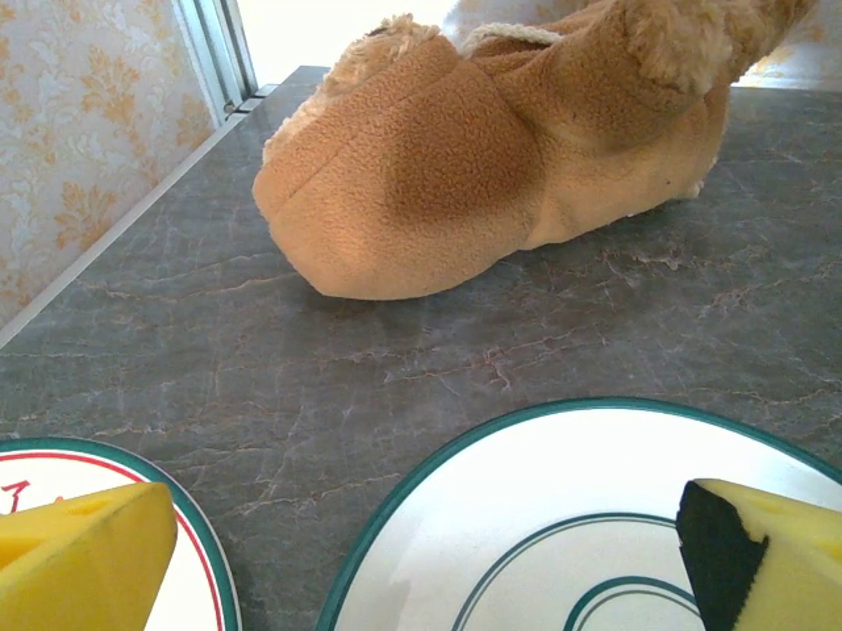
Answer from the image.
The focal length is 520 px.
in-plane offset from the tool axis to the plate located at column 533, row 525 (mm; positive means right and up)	35, -56
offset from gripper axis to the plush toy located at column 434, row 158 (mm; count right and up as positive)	4, 43
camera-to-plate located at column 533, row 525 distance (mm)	160
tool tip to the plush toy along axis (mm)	121
